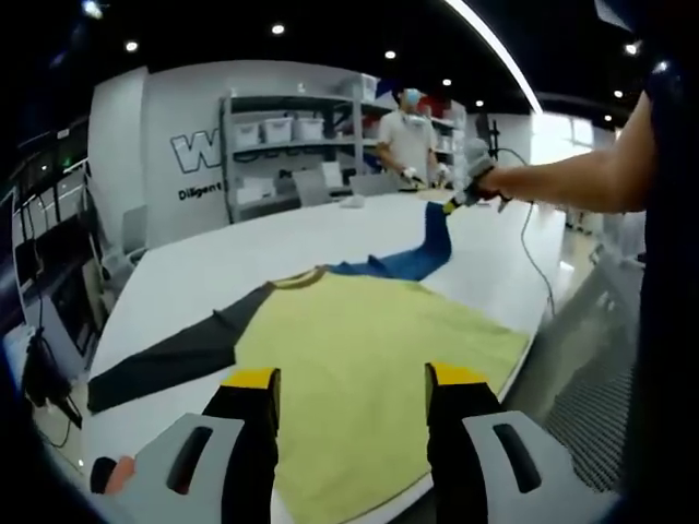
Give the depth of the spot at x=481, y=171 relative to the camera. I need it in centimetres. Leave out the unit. 40.3
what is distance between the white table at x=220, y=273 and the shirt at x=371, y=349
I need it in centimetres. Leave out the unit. 44.8
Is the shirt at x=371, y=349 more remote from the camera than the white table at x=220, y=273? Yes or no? No.
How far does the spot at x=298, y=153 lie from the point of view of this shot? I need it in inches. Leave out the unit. 106.9
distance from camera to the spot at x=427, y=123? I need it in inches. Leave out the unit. 62.9
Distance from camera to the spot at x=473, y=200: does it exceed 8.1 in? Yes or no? Yes.
